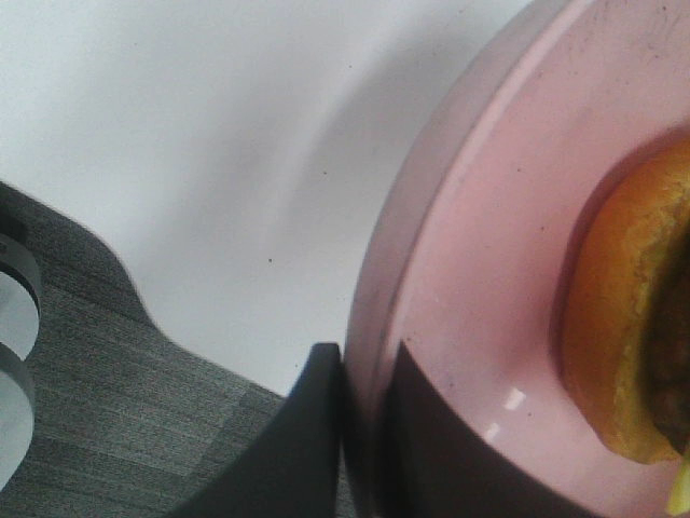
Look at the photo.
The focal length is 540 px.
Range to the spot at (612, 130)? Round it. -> 5 in
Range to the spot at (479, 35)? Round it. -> 10 in
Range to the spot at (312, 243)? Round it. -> 9 in
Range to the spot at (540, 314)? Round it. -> 6 in
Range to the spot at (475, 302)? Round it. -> 5 in
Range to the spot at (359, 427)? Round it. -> 3 in
